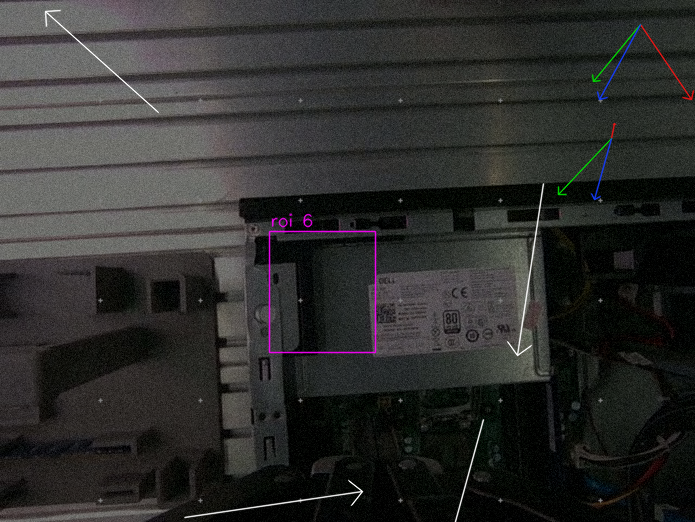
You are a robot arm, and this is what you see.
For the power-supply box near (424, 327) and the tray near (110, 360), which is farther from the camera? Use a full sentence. Measured from the camera, the farther of the power-supply box near (424, 327) and the tray near (110, 360) is the tray.
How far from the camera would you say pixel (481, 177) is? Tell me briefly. Pixel (481, 177) appears at a camera distance of 0.387 m.
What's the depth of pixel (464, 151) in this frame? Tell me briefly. The z-distance from the camera to pixel (464, 151) is 0.388 m.
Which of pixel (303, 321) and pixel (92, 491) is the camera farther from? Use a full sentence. Comparing pixel (303, 321) with pixel (92, 491), the object at greater depth is pixel (92, 491).
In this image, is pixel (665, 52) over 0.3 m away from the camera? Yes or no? yes
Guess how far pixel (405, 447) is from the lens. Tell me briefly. Looking through the camera, pixel (405, 447) is about 0.357 m away.
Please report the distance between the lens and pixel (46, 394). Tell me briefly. The distance from the camera to pixel (46, 394) is 0.235 m.
